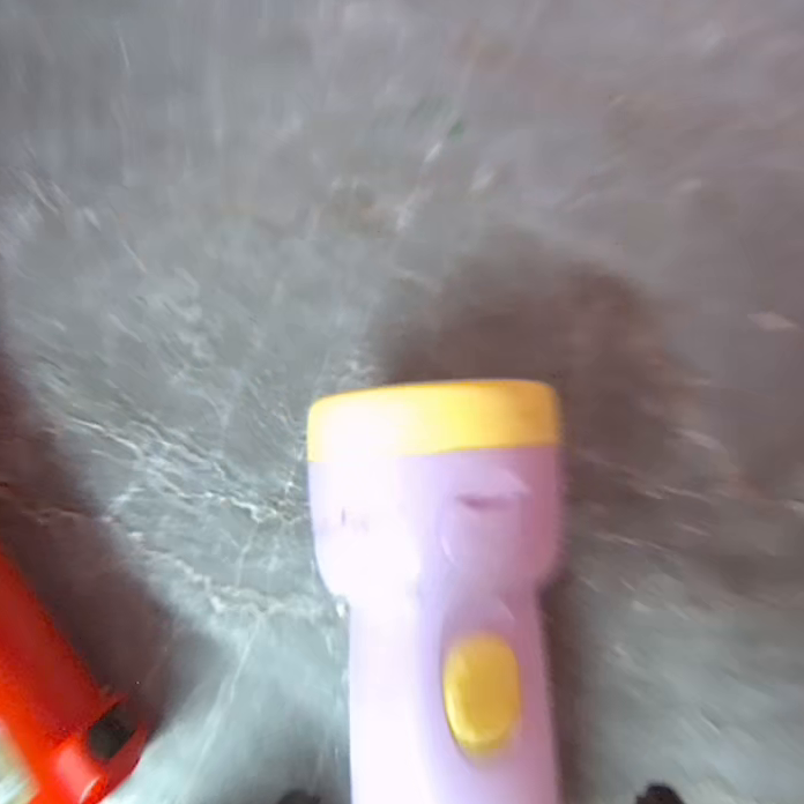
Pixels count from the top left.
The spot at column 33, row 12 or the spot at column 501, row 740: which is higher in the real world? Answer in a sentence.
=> The spot at column 501, row 740 is higher.
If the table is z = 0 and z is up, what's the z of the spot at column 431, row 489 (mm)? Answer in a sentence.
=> Its height is 43 millimetres.
